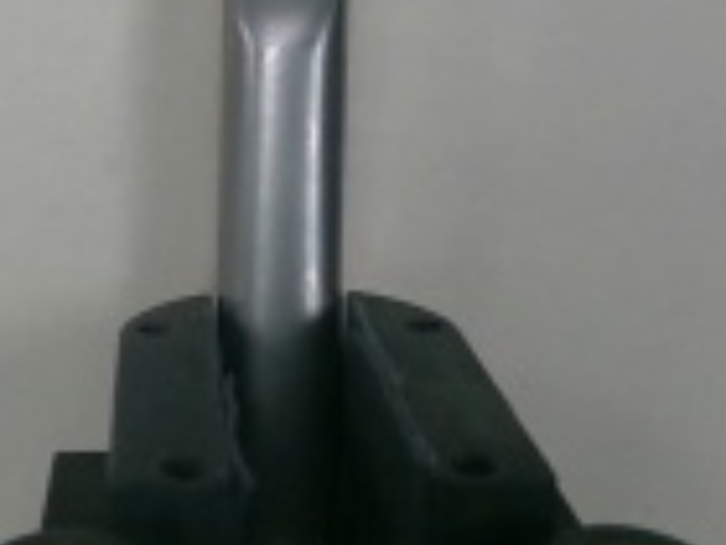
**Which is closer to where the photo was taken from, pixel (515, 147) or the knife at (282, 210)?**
knife at (282, 210)

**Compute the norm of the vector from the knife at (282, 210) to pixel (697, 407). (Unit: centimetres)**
6.3

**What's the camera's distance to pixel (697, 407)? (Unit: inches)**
5.3

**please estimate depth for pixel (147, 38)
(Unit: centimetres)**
11.7

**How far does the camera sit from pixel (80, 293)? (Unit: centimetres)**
11.5

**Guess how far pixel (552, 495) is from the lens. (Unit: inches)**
3.0

